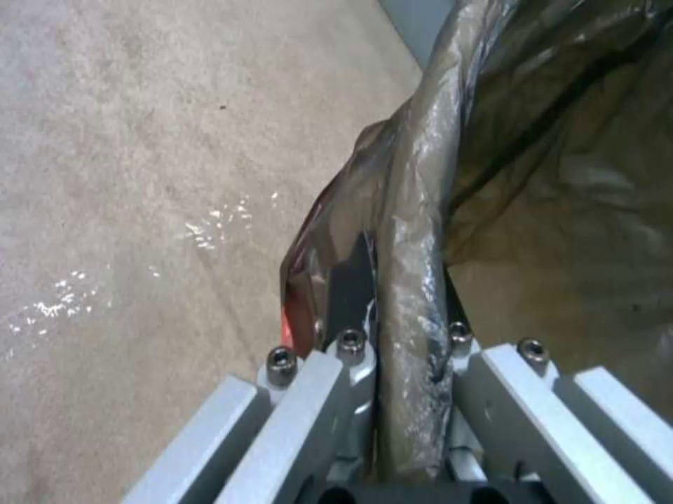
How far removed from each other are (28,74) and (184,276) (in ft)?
0.92

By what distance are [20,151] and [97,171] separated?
2.97 inches

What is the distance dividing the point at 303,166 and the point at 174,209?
0.22 meters

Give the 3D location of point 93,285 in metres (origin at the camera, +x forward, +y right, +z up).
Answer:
(0.379, -0.268, -0.024)

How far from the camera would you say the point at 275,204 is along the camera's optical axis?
1.748 feet

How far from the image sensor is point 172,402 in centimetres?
36.9

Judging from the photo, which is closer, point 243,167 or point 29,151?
point 29,151

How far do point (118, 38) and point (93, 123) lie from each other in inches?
5.40

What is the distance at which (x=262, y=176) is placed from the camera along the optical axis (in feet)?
1.77

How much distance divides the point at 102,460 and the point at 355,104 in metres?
0.60

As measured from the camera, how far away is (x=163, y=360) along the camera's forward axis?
38.2cm

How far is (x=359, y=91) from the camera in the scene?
734 mm

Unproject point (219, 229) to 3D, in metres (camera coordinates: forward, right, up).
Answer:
(0.474, -0.159, 0.028)

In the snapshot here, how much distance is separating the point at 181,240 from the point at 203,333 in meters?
0.10

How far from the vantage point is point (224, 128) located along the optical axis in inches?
21.34

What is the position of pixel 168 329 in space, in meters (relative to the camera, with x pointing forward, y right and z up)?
(0.396, -0.193, -0.063)

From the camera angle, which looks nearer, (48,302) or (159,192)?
(48,302)

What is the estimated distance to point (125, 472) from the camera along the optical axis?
12.93 inches

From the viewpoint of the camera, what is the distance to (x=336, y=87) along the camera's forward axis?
27.78 inches

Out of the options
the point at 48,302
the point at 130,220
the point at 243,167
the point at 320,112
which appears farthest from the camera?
the point at 320,112

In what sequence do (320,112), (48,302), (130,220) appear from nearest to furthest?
1. (48,302)
2. (130,220)
3. (320,112)

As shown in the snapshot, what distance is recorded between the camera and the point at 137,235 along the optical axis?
42.1 cm

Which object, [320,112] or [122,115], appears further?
[320,112]
